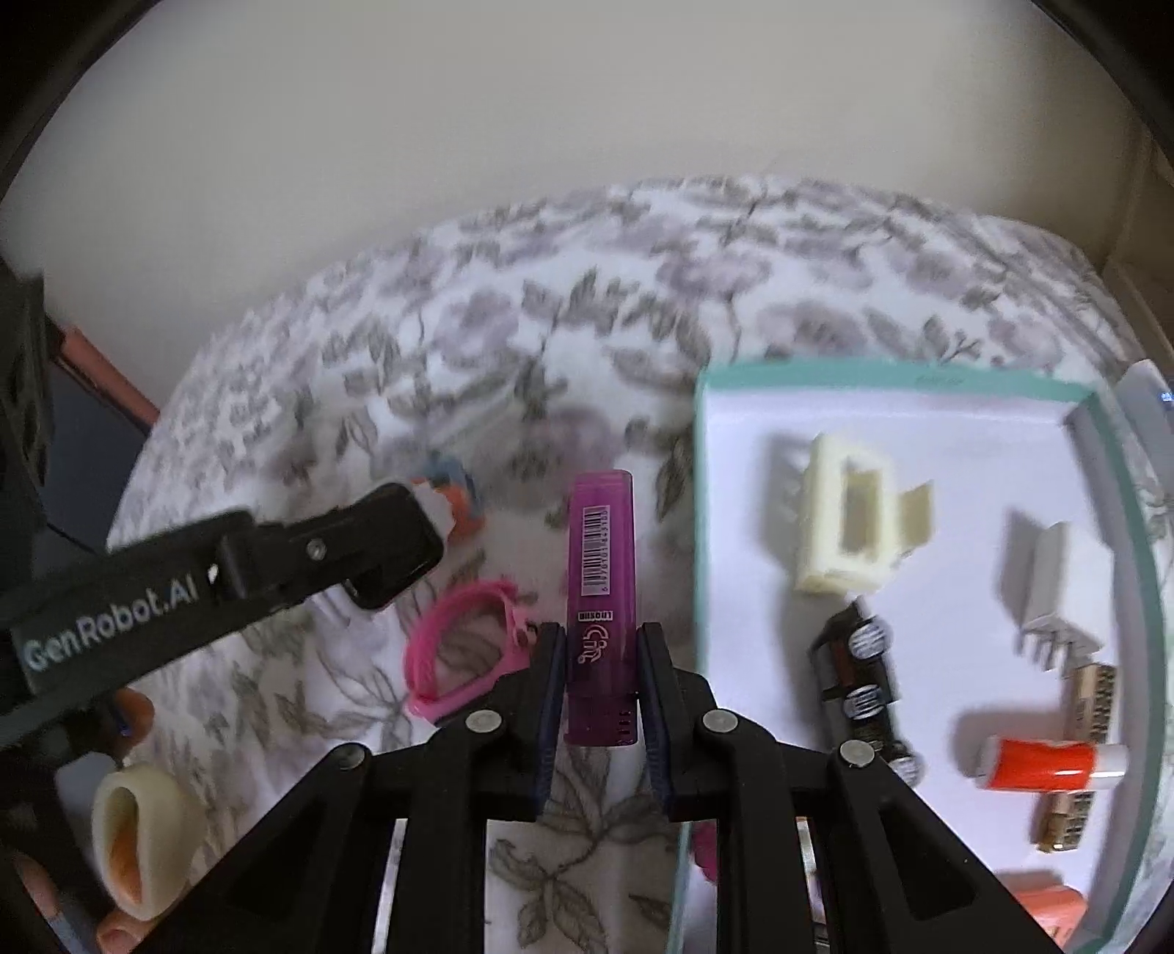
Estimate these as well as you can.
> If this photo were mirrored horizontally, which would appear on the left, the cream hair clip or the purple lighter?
The cream hair clip.
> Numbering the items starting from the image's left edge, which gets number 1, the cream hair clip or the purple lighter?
The purple lighter.
